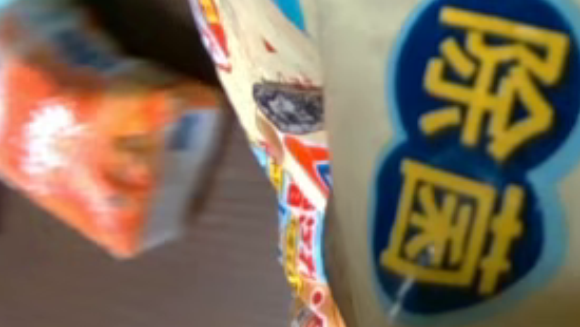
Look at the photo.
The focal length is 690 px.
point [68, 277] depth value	10.6 inches
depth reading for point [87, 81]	8.1 inches
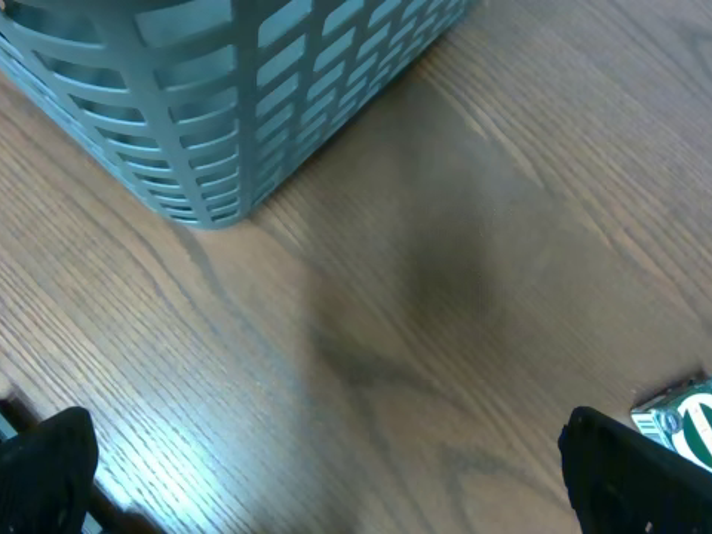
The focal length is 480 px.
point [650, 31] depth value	18.4 inches
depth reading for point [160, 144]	7.7 inches
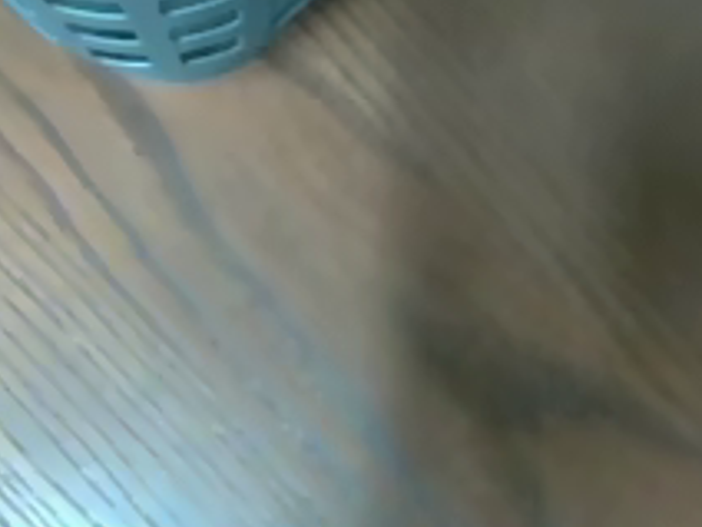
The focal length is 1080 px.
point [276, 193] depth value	13.7 inches
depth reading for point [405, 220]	13.7 inches
